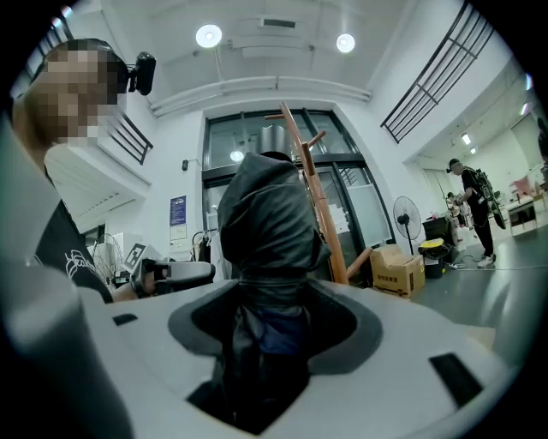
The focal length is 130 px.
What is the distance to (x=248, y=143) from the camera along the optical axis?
2522 millimetres

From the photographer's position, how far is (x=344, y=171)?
8.368 ft

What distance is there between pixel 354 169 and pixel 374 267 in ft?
6.969

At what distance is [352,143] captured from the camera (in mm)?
2692

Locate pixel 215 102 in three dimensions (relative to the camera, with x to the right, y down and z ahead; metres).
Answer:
(-1.429, -2.770, 2.340)

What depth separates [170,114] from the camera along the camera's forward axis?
2248 mm

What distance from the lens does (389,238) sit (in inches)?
83.34

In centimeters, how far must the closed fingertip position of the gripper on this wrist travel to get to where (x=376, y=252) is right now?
229.1

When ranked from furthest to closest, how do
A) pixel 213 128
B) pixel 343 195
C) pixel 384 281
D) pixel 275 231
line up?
pixel 213 128 → pixel 343 195 → pixel 384 281 → pixel 275 231

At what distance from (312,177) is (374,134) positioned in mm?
3771

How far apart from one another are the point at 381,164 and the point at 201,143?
12.335 ft

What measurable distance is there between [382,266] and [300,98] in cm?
403.9

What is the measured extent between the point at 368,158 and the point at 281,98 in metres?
2.517

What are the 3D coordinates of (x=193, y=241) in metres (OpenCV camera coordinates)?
(-1.098, 0.322, 1.559)

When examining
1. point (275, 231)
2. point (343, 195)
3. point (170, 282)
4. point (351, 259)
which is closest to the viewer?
point (275, 231)

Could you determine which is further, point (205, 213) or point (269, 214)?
point (205, 213)

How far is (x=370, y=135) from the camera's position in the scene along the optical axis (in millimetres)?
2404

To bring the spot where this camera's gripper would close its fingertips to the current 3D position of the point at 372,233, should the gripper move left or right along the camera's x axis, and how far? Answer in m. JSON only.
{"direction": "right", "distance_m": 1.886}

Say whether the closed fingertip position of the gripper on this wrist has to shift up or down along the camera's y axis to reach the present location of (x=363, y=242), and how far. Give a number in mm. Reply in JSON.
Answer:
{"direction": "down", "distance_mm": 381}

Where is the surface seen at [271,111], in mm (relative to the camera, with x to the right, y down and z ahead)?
(-96, -2743, 2816)

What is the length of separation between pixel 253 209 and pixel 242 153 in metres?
2.764

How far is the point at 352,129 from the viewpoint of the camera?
2.534 m

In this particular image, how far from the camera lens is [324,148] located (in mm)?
2552

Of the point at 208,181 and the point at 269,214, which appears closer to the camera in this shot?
the point at 269,214

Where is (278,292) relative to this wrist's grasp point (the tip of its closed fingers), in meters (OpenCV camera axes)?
(0.010, 0.004, -0.016)

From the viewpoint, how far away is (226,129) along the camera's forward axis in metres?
2.644

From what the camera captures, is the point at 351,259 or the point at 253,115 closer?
the point at 351,259
